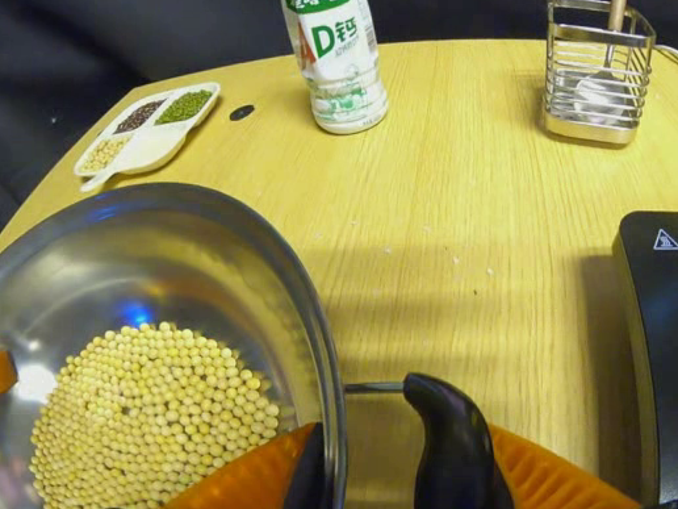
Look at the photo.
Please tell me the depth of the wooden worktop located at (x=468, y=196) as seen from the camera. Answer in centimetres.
About 28.5 cm

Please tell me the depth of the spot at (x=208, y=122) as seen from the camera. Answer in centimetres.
About 44.5 cm

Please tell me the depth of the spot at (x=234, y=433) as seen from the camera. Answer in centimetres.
About 20.0 cm

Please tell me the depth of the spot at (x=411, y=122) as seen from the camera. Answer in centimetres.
About 36.0 cm

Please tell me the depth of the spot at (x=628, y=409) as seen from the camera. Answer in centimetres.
About 15.6 cm

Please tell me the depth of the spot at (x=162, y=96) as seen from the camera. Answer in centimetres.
About 48.8 cm

